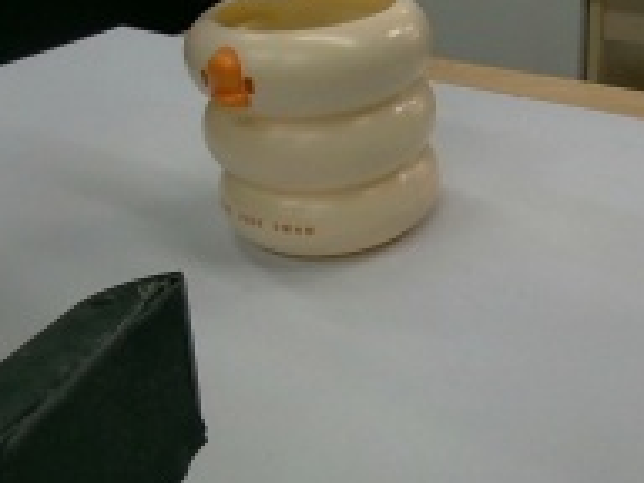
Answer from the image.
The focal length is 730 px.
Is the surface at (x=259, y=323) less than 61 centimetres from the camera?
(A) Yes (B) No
A

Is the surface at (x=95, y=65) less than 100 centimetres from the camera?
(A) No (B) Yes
B

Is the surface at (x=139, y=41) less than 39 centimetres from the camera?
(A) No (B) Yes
A

